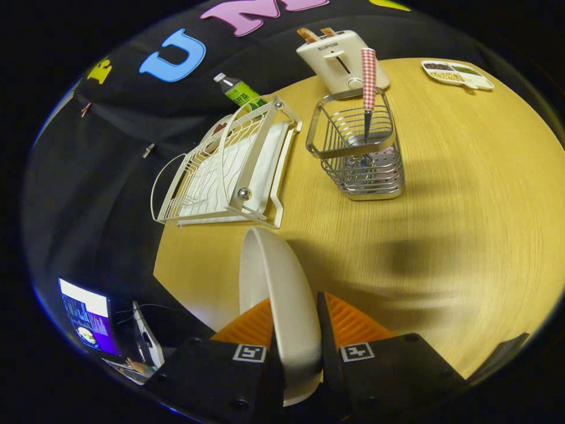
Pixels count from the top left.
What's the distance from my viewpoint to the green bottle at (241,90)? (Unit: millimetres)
About 378 millimetres.
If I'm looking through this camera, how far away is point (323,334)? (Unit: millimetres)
About 80 millimetres.
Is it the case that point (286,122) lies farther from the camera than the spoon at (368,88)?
Yes.
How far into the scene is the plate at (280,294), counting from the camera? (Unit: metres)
About 0.094 metres.
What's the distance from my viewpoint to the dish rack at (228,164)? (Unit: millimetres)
About 465 millimetres.
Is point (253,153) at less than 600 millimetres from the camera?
Yes.
